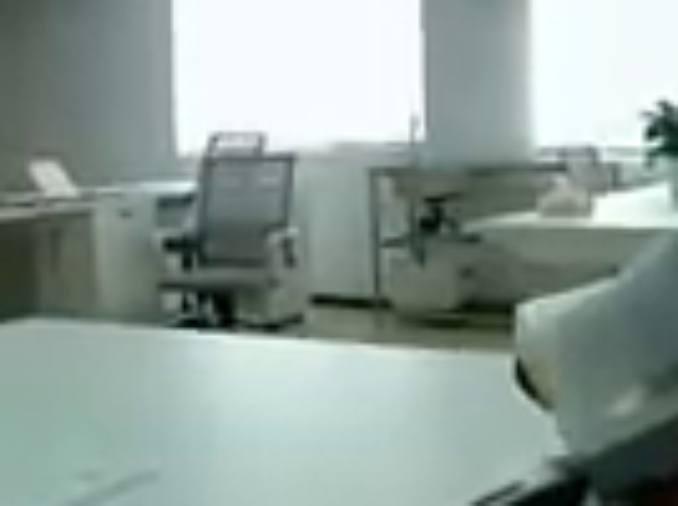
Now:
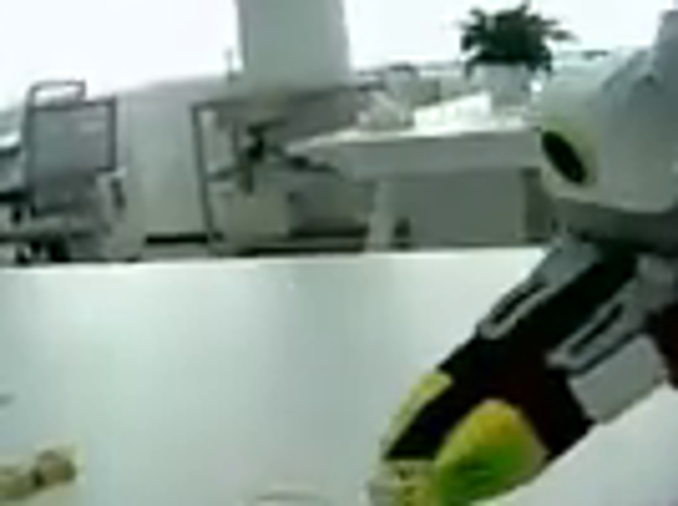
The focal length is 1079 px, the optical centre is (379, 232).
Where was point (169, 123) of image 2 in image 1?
[346, 186]
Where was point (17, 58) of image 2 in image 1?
[197, 107]
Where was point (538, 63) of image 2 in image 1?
out of view
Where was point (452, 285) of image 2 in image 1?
hidden
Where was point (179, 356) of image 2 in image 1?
[329, 451]
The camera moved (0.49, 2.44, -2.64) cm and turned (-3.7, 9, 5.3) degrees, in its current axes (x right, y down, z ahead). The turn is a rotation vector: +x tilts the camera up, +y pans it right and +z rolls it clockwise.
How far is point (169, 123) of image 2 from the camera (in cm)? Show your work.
Match in image 1: (346, 186)
Lens distortion: small
Without the rotation = (346, 186) rotated by (3.7, -9, -5.3) degrees = (166, 126)
Disparity in x = 166 - 169 = -3 px, too small to triangulate
Depth ≈ 525.6 cm
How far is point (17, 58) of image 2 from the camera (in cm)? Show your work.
Match in image 1: (197, 107)
Lens distortion: too large to triangulate
Depth ≈ 580.8 cm
